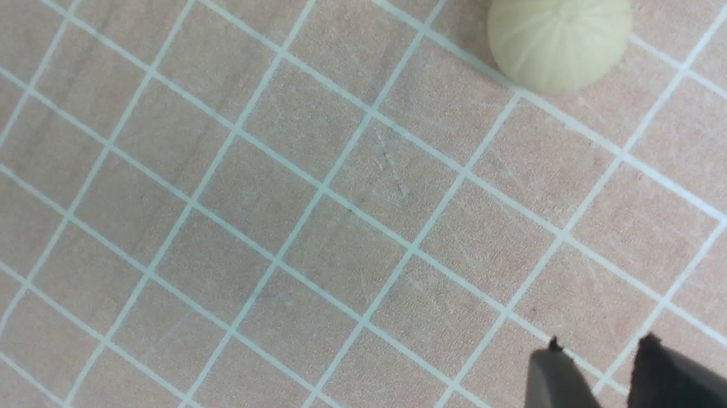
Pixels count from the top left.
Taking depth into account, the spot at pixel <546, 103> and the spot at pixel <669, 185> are 60 millimetres apart.
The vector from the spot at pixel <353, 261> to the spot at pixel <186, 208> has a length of 83 millimetres.
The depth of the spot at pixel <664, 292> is 279 millimetres.
